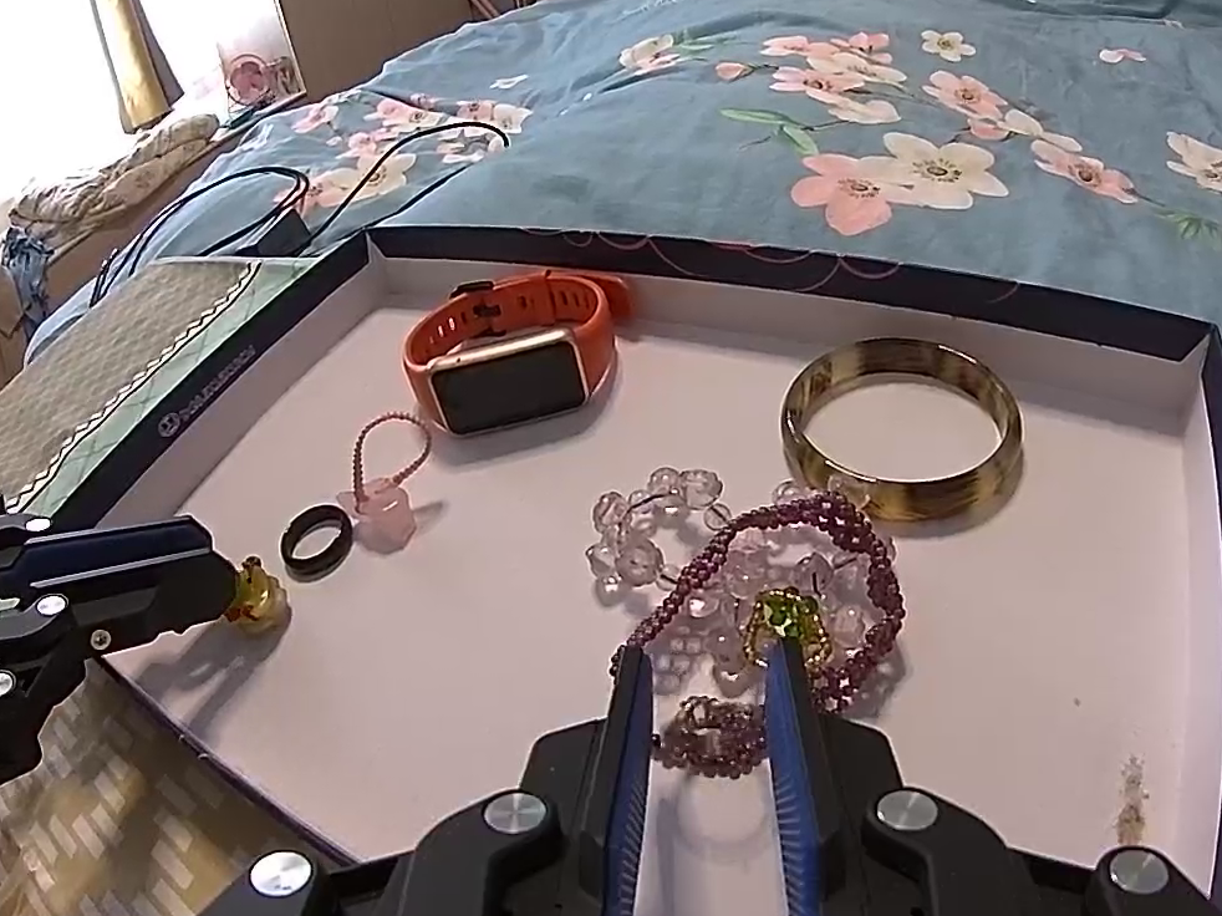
<question>What does the orange-strapped watch measure across?</question>
<answer>6.1 cm.</answer>
<question>Can you measure the tray at (1083, 645) to the orange-strapped watch at (523, 347)?</question>
<answer>15.9 cm.</answer>
